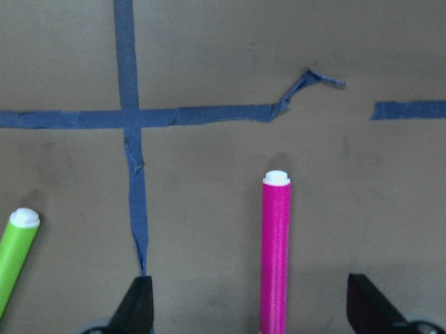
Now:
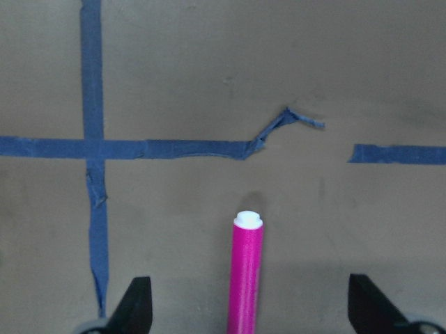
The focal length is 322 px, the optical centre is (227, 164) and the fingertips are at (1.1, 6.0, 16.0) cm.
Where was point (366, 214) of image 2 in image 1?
[390, 170]
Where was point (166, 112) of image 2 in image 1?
[195, 80]
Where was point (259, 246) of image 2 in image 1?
[288, 203]
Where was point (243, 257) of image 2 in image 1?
[273, 214]
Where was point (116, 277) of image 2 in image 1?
[155, 239]
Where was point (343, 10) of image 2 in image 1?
out of view
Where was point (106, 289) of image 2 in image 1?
[147, 250]
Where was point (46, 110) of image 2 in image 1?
[86, 84]
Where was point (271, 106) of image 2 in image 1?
[293, 69]
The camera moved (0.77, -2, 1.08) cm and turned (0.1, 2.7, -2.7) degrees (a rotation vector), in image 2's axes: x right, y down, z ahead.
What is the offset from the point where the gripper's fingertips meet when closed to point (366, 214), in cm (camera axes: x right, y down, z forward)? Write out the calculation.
Match in image 1: (390, 170)
Lens distortion: small
Corrected for the turn = (390, 170) rotated by (-0.1, -2.7, 2.7) degrees = (371, 178)
Shift in y = 178 − 214 = -36 px
Pixels from centre = 178 − 164 = 14 px
Depth = (focal length × move down − pixels from centre × move ahead) ÷ shift = (322 × (-2) − 14 × 1.08) ÷ (-36) = (-644 − 15.12) ÷ (-36) = -659.12 ÷ (-36) = 18.3 cm
Right of the camera = (x − centre x) × depth ÷ focal length = (366 − 227) × 18.3 ÷ 322 = 7.9 cm
Down from the camera = (y − centre y) × depth ÷ focal length = (214 − 164) × 18.3 ÷ 322 = 2.8 cm
Offset = (right, down, depth) − fingertips = (7.9, 2.8, 18.3) − (1.1, 6.0, 16.0) = (6.8, -3.2, 2.3) cm
Would closing now pinch that exact spot? no
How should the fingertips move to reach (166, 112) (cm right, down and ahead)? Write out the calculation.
Match in image 1: (195, 80)
Lens distortion: small
Corrected for the turn = (195, 80) rotated by (-0.1, -2.7, 2.7) degrees = (184, 78)
Shift in y = 78 − 112 = -34 px
Pixels from centre = 78 − 164 = -86 px
Depth = (focal length × move down − pixels from centre × move ahead) ÷ shift = (322 × (-2) − (-86) × 1.08) ÷ (-34) = (-644 − (-92.88)) ÷ (-34) = -551.12 ÷ (-34) = 16.2 cm
Right of the camera = (x − centre x) × depth ÷ focal length = (166 − 227) × 16.2 ÷ 322 = -3.1 cm
Down from the camera = (y − centre y) × depth ÷ focal length = (112 − 164) × 16.2 ÷ 322 = -2.6 cm
Offset = (right, down, depth) − fingertips = (-3.1, -2.6, 16.2) − (1.1, 6.0, 16.0) = (-4.2, -8.6, 0.2) cm
Would closing now pinch that exact spot? no
